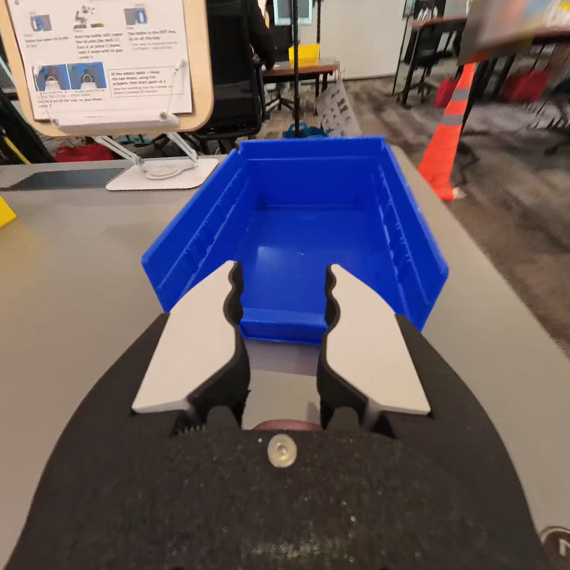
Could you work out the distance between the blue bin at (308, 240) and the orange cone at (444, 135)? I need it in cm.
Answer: 170.2
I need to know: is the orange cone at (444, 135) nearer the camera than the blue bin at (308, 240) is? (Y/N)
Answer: N
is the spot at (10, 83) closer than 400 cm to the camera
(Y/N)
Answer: Y
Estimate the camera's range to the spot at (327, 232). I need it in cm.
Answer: 35.9
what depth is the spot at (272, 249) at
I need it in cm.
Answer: 33.8
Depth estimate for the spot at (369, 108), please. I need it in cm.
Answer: 360.7
